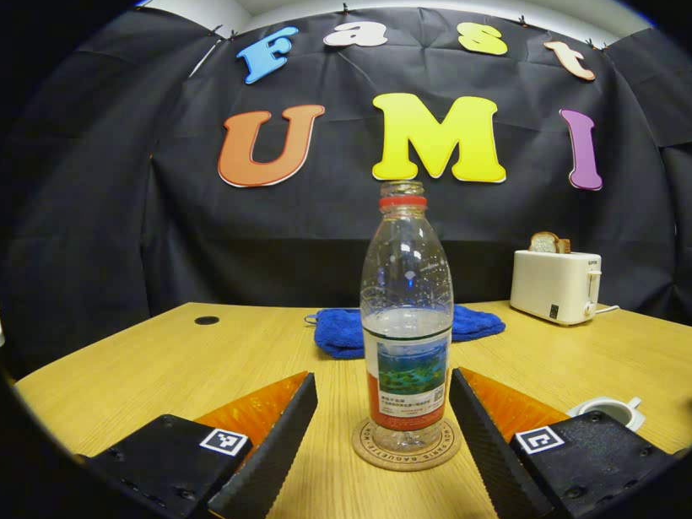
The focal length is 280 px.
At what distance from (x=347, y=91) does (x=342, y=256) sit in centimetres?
52.9

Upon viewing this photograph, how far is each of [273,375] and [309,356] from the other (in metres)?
0.072

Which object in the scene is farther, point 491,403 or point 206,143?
point 206,143

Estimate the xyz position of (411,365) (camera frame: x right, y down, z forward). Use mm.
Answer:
(35, 68, 138)

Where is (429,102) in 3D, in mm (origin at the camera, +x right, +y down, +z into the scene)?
(205, -483, 586)

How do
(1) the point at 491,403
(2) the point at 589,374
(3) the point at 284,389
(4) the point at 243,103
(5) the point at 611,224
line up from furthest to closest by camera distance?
1. (4) the point at 243,103
2. (5) the point at 611,224
3. (2) the point at 589,374
4. (3) the point at 284,389
5. (1) the point at 491,403

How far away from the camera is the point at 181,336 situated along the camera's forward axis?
0.387 m

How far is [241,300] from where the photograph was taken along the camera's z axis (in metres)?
0.655

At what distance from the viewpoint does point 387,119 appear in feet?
1.967

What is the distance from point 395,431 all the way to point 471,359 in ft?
0.694

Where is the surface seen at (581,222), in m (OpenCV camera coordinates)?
(0.641, -0.125, 0.528)

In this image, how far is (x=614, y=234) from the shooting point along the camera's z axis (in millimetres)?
470

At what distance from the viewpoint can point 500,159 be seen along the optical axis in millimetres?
574

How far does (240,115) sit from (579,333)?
40.49 inches

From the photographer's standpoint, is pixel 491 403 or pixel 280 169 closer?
pixel 491 403

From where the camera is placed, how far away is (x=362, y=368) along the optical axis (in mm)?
313

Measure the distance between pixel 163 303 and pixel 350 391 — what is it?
26.29 inches

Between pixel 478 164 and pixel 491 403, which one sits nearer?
pixel 491 403

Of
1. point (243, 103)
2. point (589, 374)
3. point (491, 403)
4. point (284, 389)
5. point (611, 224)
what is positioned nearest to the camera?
point (491, 403)

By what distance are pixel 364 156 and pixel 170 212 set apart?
0.567 metres

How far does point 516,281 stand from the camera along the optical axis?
1.786 ft

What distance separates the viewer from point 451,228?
58.5 cm

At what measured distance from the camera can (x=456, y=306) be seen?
491 millimetres
